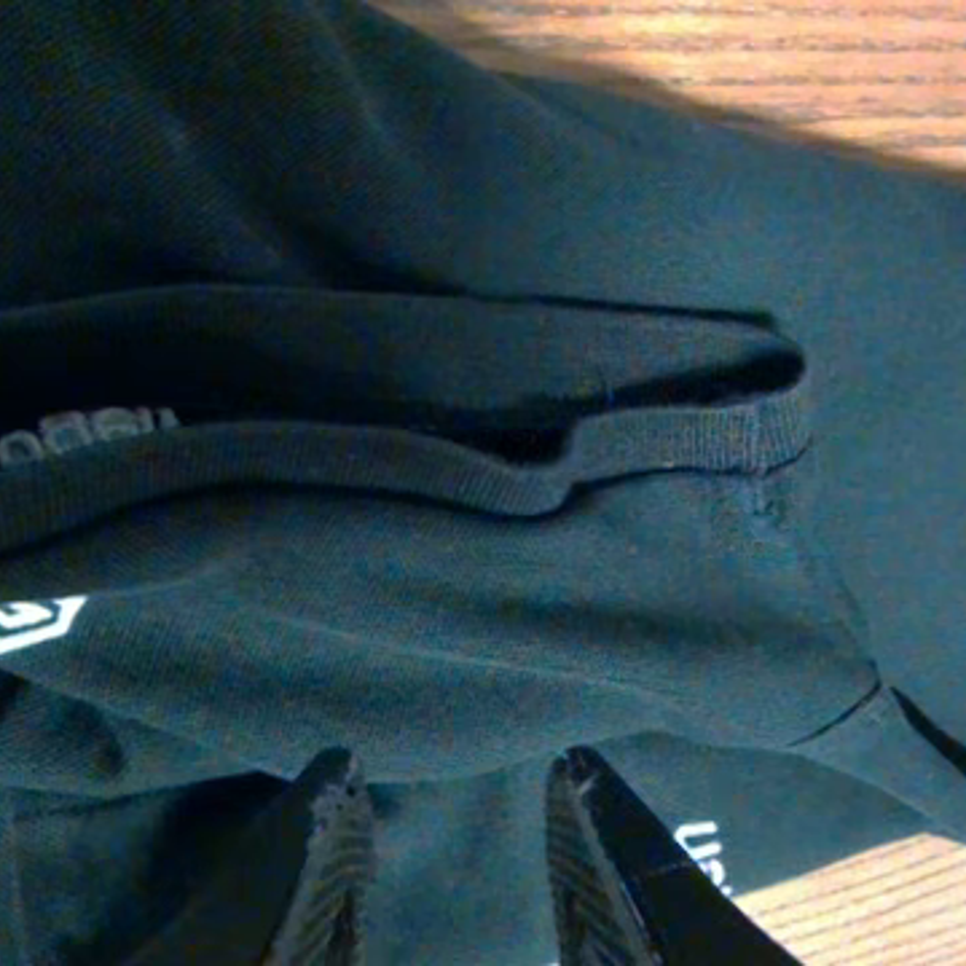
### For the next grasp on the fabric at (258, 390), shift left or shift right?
Left, judging by the image.

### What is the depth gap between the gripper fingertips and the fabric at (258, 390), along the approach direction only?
Looks like 65 millimeters.

